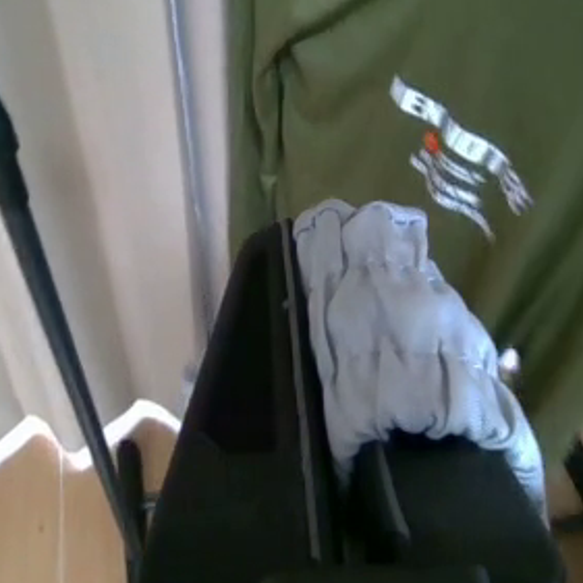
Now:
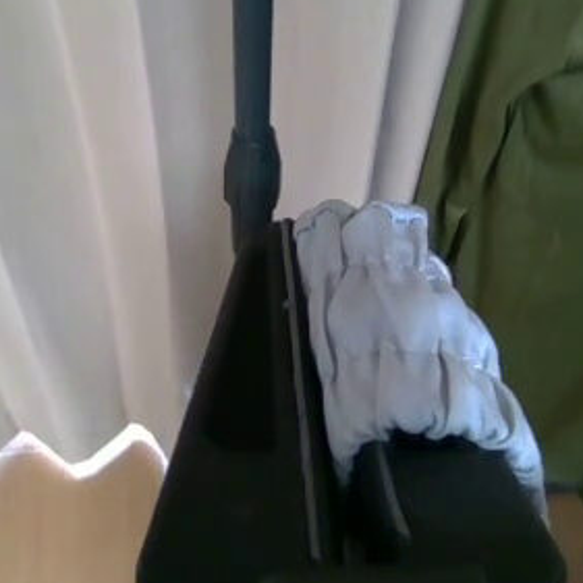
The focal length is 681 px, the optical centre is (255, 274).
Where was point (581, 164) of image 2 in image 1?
[331, 121]
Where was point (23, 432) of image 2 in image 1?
out of view
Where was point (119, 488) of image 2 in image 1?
[21, 482]
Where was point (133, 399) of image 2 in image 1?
[22, 390]
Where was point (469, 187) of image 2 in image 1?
[268, 156]
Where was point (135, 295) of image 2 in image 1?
[1, 283]
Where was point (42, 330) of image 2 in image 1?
out of view
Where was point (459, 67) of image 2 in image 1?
[234, 43]
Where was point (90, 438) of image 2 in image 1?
out of view
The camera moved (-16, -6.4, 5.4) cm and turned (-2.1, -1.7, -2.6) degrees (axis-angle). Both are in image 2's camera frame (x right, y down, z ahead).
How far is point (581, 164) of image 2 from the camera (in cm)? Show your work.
Match in image 1: (331, 121)
Lens distortion: small
With the camera's turn undone = (331, 121) rotated by (2.1, 1.7, 2.6) degrees = (360, 98)
Shift in x = 360 − 581 = -221 px
Pixels from centre = 360 − 255 = 105 px
Depth = (focal length × move right − pixels from centre × move ahead) ÷ shift = (681 × (-16) − 105 × 5.4) ÷ (-221) = (-10896 − 567) ÷ (-221) = -11463 ÷ (-221) = 51.9 cm
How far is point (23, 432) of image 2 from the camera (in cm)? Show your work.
Match in image 1: out of view, so can't triangulate
Estimated depth ≈ 114.7 cm
